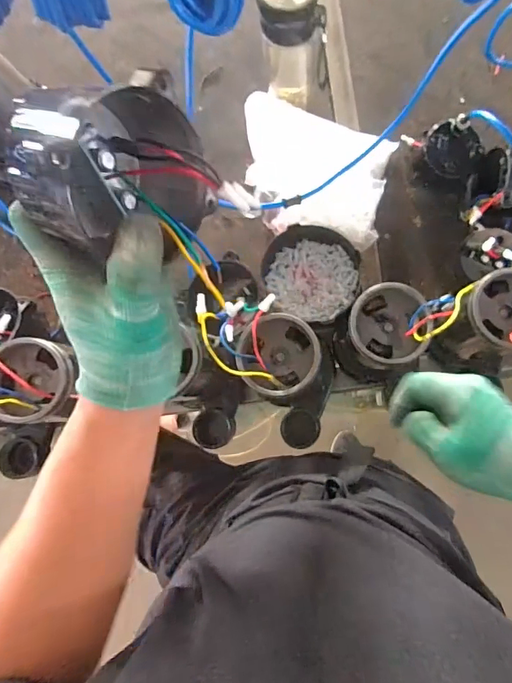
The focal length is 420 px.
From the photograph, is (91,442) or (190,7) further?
(190,7)

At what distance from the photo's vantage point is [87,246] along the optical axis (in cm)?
26.1

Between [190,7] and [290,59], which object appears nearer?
[190,7]

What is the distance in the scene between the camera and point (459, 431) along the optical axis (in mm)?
300

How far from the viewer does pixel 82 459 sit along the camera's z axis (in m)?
0.293

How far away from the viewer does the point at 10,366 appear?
1.636 feet

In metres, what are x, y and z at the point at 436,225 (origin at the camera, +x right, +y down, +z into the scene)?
(0.286, -0.181, 0.621)

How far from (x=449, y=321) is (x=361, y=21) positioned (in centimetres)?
59.9

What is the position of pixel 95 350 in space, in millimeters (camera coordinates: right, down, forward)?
(-92, 6, 273)

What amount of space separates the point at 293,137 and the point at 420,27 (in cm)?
30.8

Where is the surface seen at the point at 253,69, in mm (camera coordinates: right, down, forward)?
(4, -454, 721)

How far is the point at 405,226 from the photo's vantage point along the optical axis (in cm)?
63.6

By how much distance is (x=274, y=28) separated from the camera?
0.519 metres

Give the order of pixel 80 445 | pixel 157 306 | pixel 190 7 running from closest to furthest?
pixel 157 306 → pixel 80 445 → pixel 190 7

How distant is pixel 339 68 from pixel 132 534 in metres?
0.727

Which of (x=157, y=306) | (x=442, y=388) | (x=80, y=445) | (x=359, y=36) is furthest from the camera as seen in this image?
(x=359, y=36)

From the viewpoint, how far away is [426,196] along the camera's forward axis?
62.7 cm

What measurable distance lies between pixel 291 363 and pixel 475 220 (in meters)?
0.351

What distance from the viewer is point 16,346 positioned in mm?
505

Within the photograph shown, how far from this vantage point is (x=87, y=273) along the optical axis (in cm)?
26.3

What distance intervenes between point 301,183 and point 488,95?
0.362 m

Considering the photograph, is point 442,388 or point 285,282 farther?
point 285,282

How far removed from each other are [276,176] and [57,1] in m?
0.308
